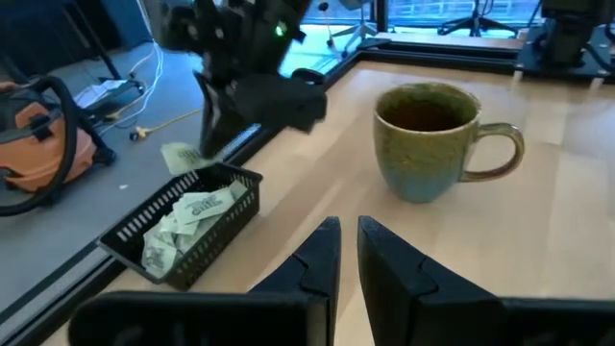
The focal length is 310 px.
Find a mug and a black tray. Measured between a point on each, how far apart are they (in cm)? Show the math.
Mug: pixel (413, 102), depth ≈ 35.3 cm
Black tray: pixel (120, 240), depth ≈ 33.9 cm
Difference in the image plane ≈ 36.1 cm
Depth difference = 35.3 - 33.9 = 1.4 cm
Distance = sqrt(difference in the image plane^2 + depth difference^2) = sqrt(36.1^2 + 1.4^2) = 36.1 cm
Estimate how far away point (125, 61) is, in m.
3.705
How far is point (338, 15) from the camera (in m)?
3.272
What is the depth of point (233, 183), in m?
0.373
